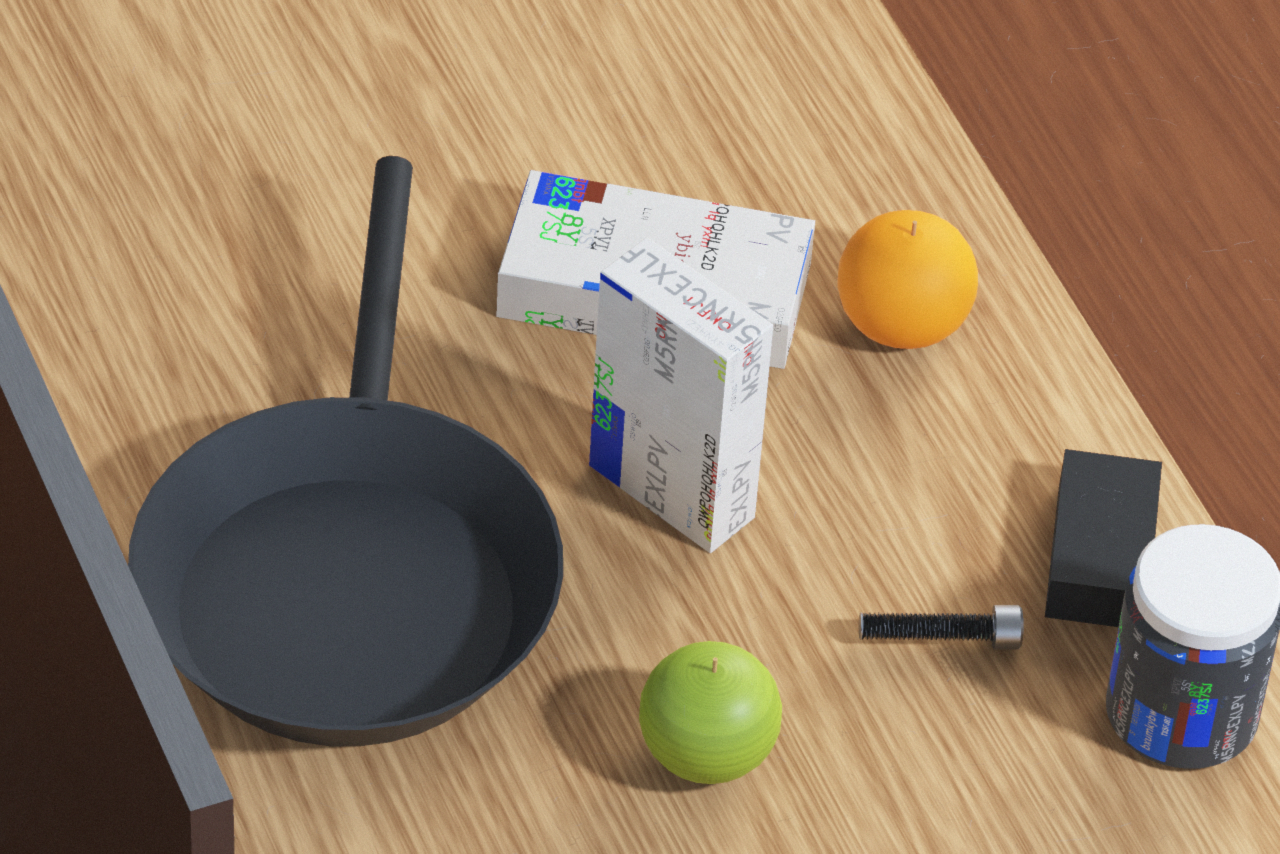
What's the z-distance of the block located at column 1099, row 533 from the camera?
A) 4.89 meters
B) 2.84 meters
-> B
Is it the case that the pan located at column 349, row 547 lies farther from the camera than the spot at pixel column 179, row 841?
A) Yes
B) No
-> A
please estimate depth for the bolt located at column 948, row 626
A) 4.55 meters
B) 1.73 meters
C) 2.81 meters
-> C
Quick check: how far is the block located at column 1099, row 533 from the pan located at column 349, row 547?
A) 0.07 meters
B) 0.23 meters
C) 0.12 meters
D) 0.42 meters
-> D
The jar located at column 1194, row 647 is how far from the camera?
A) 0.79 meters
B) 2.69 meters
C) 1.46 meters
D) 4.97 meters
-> B
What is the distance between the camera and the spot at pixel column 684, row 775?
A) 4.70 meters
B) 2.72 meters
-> B
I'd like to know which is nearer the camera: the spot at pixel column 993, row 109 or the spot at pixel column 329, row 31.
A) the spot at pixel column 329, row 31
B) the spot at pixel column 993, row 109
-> A
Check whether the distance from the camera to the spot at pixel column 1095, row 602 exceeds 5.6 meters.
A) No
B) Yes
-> A
